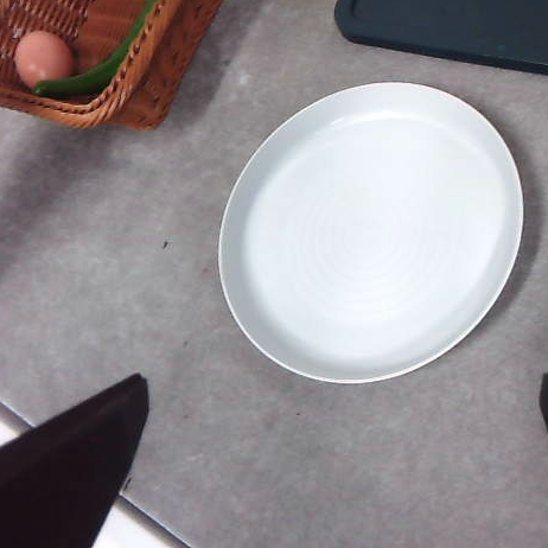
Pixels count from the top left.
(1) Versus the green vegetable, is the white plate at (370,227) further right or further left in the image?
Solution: right
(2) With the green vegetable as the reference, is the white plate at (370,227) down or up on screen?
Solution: down
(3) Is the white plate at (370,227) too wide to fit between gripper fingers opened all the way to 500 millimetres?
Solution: nope
